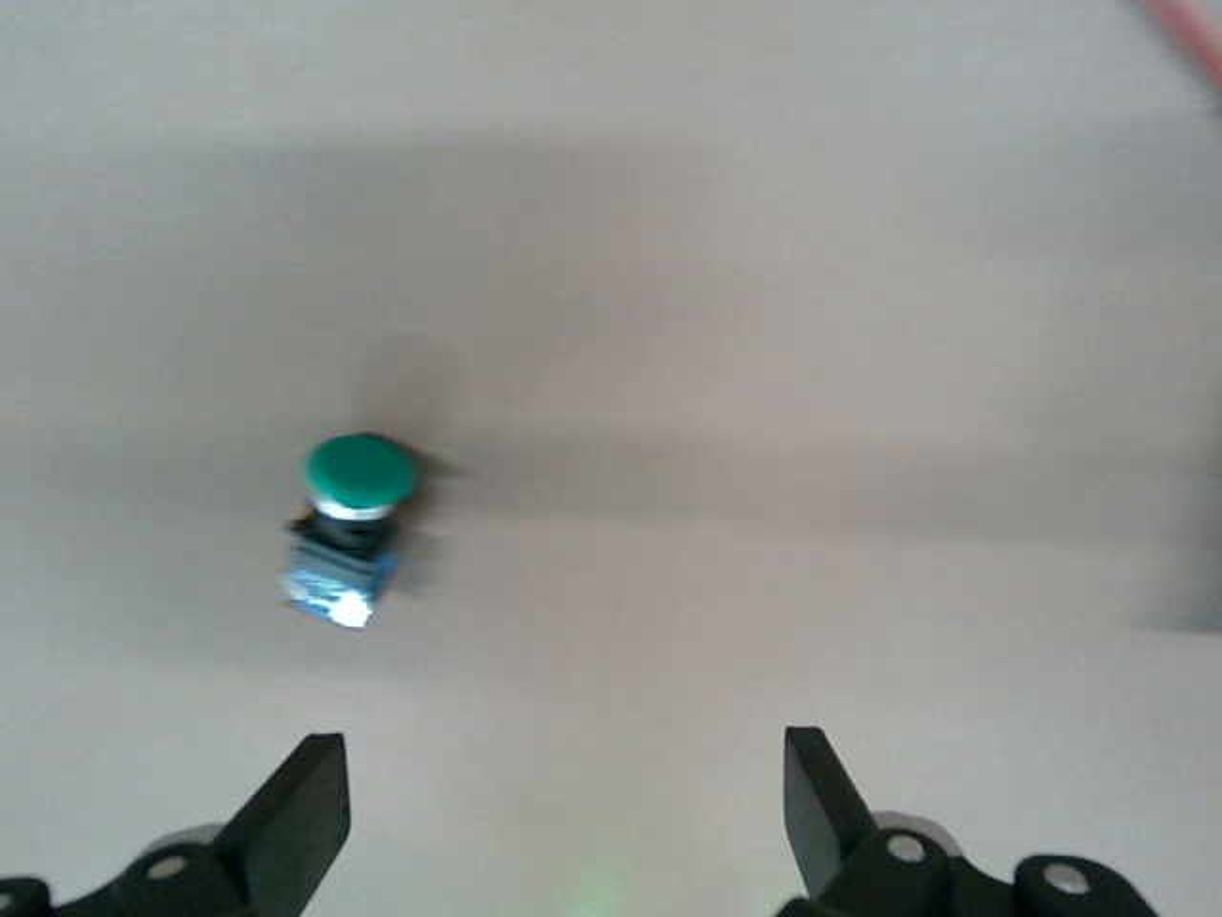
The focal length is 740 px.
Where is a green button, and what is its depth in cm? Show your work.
Pixel: (358, 469)
Endpoints: (304, 471), (417, 471)
Apparent size = 417 - 304 = 113 px
True size: about 4.1 cm
Depth = focal length * true size / apparent size = 740 * 4.1 / 113 = 26.8 cm
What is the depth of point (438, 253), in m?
0.255
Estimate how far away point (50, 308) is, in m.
0.284
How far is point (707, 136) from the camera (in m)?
0.226
